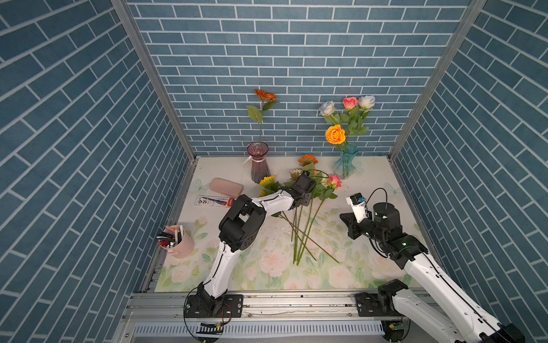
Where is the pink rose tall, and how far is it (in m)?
(352, 119), 0.970 m
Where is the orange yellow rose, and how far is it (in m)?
(334, 134), 0.827 m
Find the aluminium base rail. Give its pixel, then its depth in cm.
(267, 318), 73.3 cm
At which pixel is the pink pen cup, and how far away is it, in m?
(177, 241), 0.823 m
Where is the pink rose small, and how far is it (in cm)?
(334, 181), 107.2 cm
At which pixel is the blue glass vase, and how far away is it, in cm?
(344, 167), 108.3 cm
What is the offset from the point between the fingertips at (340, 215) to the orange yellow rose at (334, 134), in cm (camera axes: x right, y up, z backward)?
-1.3, 31.2, -3.2
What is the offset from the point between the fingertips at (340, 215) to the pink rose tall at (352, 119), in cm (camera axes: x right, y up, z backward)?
10.4, 40.8, -17.5
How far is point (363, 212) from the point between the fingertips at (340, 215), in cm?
12.0
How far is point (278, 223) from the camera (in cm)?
96.6
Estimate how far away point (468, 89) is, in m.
0.757
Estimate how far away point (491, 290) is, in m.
0.680
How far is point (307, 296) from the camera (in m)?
0.787
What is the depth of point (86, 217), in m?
0.596
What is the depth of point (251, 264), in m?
0.849
